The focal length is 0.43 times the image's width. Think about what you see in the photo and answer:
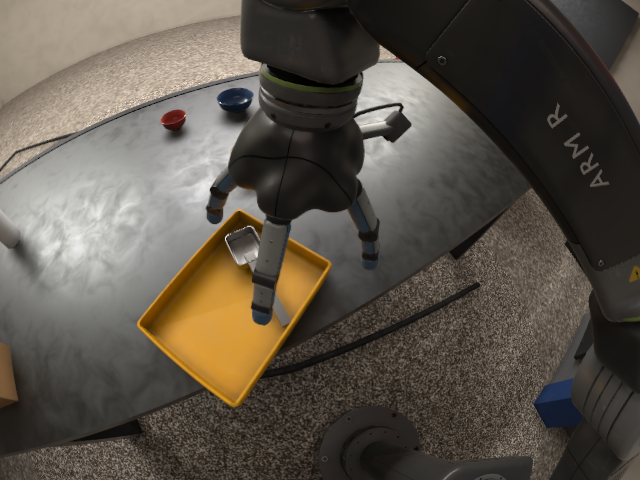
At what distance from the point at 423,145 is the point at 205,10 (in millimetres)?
5669

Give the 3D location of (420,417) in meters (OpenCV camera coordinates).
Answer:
(0.492, 0.869, 1.110)

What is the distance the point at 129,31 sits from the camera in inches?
126.77

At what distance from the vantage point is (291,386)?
1142 millimetres

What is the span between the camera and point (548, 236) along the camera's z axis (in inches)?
75.37

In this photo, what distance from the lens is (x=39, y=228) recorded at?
474mm

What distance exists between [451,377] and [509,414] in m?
0.499

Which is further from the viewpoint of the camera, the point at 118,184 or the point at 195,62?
the point at 195,62

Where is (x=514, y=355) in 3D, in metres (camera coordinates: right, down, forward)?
(1.196, 0.710, 1.317)

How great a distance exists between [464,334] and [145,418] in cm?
171.8

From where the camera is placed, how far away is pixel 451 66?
0.249 ft

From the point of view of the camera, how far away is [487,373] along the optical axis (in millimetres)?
1251

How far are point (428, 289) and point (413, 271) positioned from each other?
3.463ft

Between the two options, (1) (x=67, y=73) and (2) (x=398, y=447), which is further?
(1) (x=67, y=73)

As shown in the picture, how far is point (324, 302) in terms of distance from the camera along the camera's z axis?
49.8cm

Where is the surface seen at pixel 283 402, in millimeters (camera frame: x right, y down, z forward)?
(-164, 730, 1097)

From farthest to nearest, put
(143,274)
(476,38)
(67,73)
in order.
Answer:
(67,73) → (143,274) → (476,38)

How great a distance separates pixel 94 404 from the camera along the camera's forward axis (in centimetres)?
32.1

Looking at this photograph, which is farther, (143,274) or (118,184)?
(118,184)

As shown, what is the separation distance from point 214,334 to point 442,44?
0.481 metres

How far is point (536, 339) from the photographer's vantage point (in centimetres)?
138.3

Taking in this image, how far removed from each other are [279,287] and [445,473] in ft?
1.600

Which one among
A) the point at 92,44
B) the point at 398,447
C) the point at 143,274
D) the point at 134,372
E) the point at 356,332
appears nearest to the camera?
the point at 134,372
